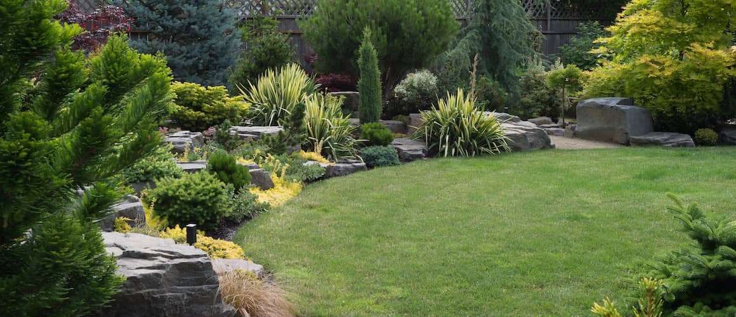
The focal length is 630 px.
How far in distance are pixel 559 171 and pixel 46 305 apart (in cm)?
800

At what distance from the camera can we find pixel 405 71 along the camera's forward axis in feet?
45.8

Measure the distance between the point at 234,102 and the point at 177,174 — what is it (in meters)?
3.82

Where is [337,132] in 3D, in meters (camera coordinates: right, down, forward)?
(-0.48, -0.41, 9.99)

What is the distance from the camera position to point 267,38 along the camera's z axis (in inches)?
487

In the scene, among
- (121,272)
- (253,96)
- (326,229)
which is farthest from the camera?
(253,96)

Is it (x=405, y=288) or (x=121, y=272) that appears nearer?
(x=121, y=272)

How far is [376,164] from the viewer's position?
980cm

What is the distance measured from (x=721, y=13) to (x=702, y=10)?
15.6 inches

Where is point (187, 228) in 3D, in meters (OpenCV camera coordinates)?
(-1.34, 0.52, 4.68)

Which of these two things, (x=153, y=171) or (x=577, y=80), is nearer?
(x=153, y=171)

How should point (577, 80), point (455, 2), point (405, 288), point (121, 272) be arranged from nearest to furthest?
point (121, 272)
point (405, 288)
point (577, 80)
point (455, 2)

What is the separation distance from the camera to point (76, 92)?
229cm

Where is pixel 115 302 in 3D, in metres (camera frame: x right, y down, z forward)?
(-1.28, 0.73, 3.20)

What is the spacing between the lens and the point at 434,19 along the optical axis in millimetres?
13164

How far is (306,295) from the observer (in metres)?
4.36

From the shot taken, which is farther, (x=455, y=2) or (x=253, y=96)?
(x=455, y=2)

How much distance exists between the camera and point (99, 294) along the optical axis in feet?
7.11

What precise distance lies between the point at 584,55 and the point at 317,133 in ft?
36.5

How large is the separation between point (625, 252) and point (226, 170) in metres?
4.12

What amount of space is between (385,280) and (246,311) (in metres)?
1.18

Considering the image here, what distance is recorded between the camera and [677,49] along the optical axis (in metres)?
12.2

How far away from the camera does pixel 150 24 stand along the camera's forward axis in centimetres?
1340
